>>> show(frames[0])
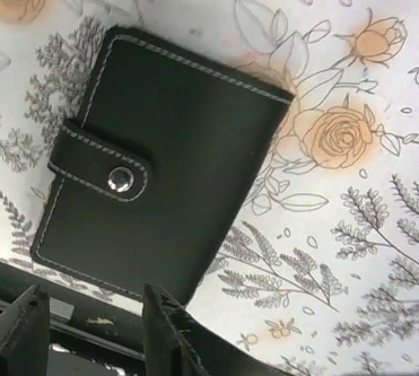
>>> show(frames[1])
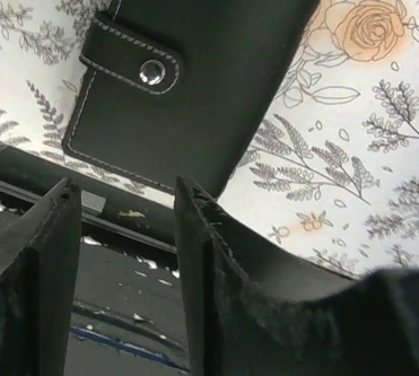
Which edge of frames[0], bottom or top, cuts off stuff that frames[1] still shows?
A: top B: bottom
B: bottom

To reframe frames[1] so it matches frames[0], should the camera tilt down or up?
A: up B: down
A: up

